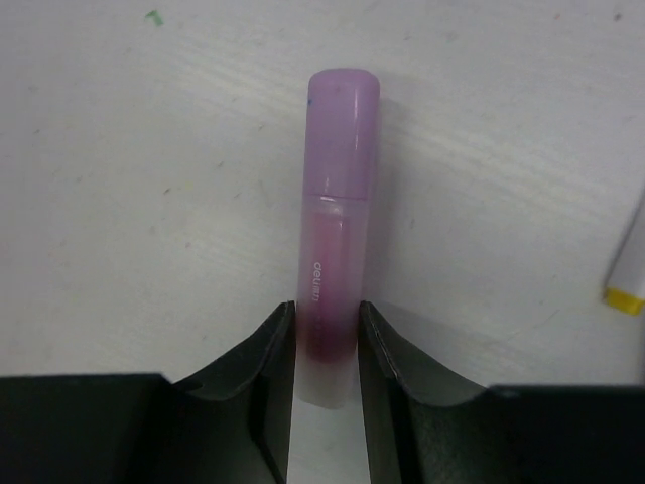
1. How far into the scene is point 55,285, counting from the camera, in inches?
Close to 7.2 inches.
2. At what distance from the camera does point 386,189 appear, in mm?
It's roughly 148 millimetres from the lens.
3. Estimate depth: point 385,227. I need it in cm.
The camera is 15.0 centimetres from point 385,227.
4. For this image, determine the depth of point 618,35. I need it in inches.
It's about 5.0 inches away.
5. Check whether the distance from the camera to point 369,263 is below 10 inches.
Yes.
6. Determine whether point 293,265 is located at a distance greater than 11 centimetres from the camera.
Yes.
